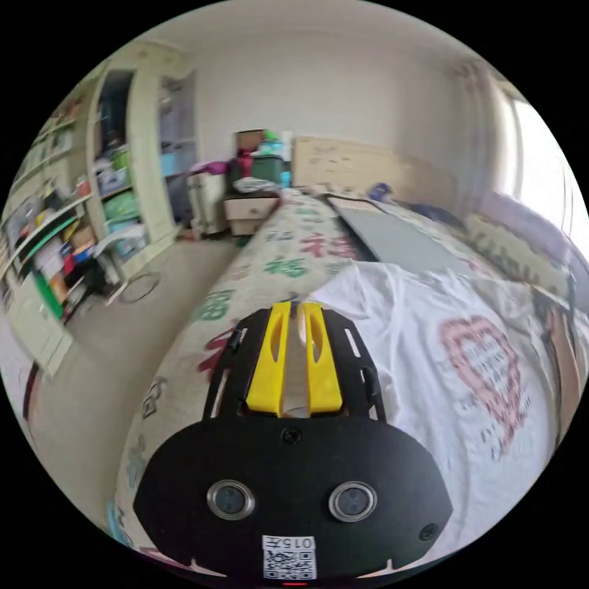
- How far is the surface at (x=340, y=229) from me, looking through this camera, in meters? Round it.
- 0.75 m
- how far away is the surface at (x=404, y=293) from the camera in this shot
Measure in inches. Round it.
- 14 in
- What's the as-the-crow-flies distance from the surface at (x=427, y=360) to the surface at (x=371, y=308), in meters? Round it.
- 0.15 m
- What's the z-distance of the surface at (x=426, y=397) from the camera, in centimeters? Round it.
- 19 cm
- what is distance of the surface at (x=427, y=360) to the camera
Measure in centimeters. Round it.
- 23 cm
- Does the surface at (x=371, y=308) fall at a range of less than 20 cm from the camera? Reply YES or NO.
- NO
